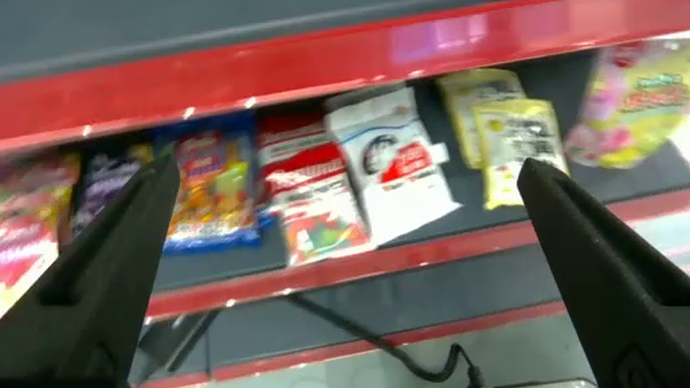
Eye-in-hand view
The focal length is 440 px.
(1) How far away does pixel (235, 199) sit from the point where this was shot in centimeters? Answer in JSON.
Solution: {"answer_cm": 64.9}
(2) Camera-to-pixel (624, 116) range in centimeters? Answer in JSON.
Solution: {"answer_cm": 63.7}
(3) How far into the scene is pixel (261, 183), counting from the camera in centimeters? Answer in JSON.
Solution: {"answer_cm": 66.7}
